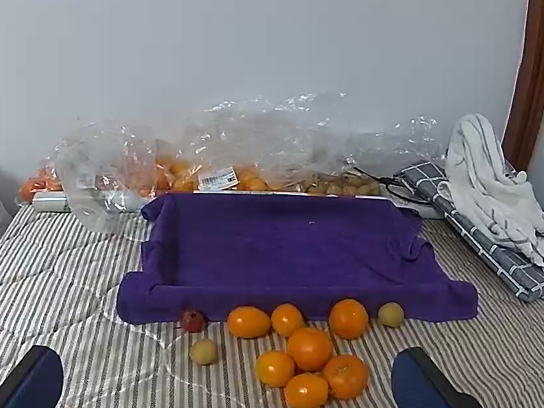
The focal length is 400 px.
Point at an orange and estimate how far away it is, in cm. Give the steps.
Position in the image: (311, 349)
Opposite edges: (295, 362), (325, 332)
Apparent size = √((325 − 295)² + (362 − 332)²) = 42 px
True size ≈ 3.7 cm
Distance from the camera = focal length × true size / apparent size = 400 × 3.7 / 42 = 35.2 cm
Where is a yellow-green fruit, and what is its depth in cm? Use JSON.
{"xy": [390, 314], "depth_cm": 39.3}
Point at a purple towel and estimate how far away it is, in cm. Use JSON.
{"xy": [218, 252], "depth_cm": 50.1}
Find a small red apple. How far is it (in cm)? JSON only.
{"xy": [192, 319], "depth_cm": 38.5}
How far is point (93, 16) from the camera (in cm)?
55.0
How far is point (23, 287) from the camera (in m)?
0.434
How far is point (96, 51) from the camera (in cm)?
58.3
